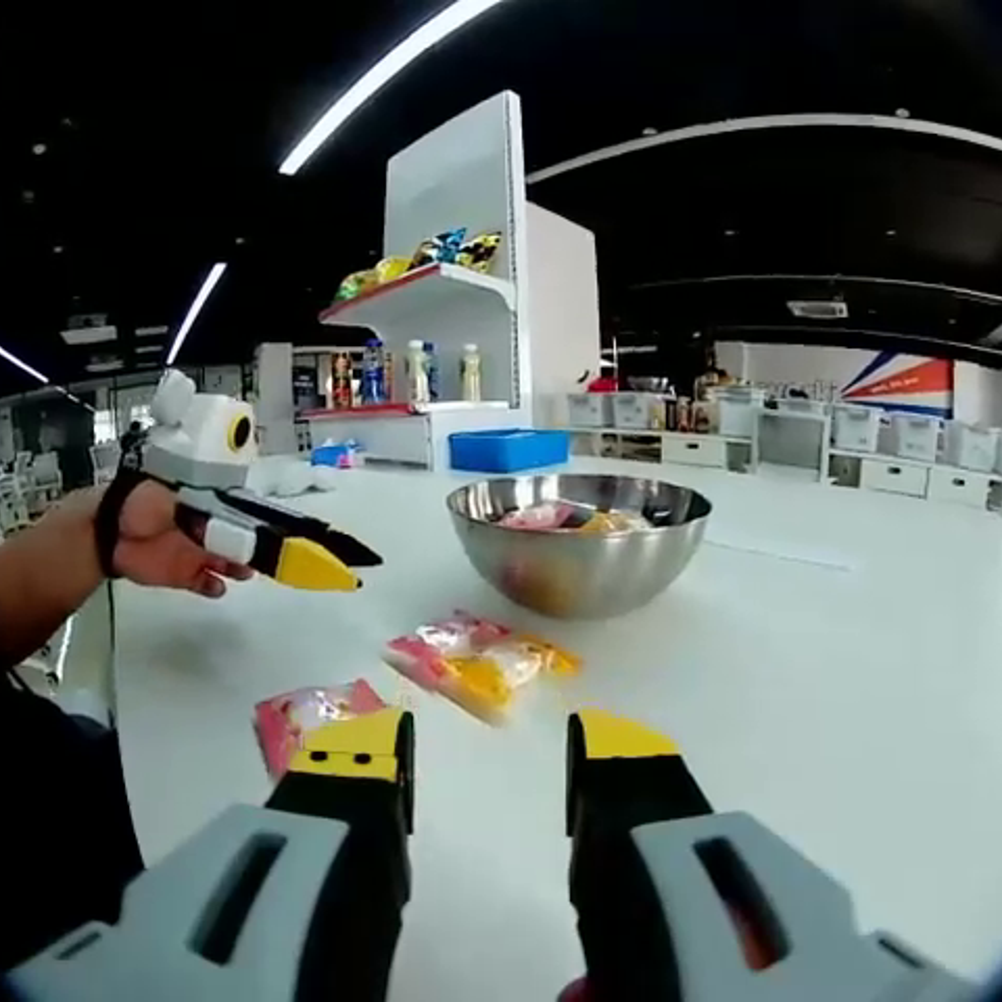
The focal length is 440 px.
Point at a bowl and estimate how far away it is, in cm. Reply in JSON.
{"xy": [579, 539], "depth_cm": 24.1}
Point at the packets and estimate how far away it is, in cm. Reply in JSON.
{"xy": [481, 660], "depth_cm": 24.3}
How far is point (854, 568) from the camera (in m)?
0.359
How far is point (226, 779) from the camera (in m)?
0.153
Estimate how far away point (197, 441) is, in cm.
24.1
